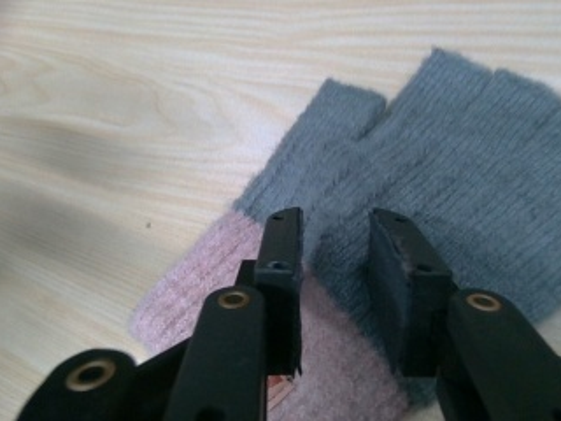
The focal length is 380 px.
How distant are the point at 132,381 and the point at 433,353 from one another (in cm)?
5.1

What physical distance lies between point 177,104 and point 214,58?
0.103 feet

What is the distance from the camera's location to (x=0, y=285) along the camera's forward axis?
7.96 inches

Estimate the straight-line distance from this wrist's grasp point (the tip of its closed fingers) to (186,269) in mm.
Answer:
75

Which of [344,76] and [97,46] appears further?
[97,46]

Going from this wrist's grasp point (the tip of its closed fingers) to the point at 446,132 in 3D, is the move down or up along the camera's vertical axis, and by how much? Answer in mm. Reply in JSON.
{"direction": "up", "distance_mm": 31}

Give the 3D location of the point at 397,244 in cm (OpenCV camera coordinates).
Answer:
(2.4, 0.7, 7.7)

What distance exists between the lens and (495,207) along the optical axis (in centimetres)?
9.8

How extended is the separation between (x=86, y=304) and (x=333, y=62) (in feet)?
0.53

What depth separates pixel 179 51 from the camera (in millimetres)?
215

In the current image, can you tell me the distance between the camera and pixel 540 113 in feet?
0.38

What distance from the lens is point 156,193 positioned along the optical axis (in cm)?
18.7

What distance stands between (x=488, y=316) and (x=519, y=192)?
0.05m

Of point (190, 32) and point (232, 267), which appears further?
point (190, 32)

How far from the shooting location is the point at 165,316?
0.15 m

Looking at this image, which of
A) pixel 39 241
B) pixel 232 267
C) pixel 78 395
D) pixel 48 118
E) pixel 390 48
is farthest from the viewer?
pixel 48 118

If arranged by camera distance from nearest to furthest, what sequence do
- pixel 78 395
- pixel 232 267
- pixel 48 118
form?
pixel 78 395 → pixel 232 267 → pixel 48 118

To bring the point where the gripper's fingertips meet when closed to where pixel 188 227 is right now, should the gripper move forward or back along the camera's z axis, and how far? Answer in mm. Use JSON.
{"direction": "forward", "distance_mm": 62}

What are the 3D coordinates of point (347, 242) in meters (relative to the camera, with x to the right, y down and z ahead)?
(0.019, 0.009, 0.108)

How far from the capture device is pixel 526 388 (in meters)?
0.05

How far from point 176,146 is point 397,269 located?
5.79 inches

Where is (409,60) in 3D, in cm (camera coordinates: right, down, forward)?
(5.6, -6.5, 16.3)

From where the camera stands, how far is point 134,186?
19.3 cm

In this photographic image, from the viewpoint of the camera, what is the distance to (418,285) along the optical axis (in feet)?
0.22

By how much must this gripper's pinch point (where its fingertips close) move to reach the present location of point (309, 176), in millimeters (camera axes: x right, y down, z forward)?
(-4, -18, 14)

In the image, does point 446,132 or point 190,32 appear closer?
point 446,132
